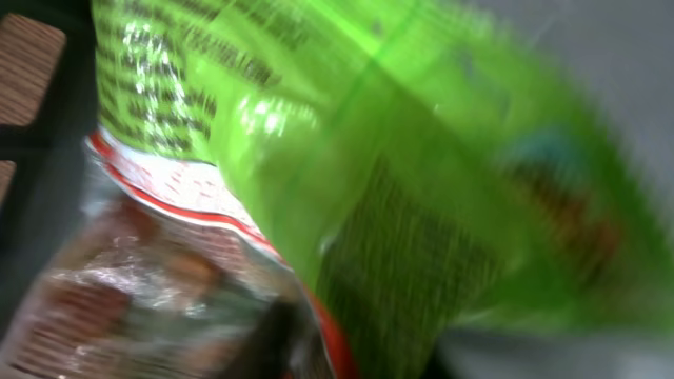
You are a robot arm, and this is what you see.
The camera's distance to pixel (636, 44) comes out to 11.4 centimeters.
Along the camera's viewing axis, pixel (540, 104) is 11.1 centimeters out.
In camera coordinates, pixel (544, 146) has a depth of 11.1 centimeters.
The camera is separated from pixel (651, 172) by 11.3 centimeters.
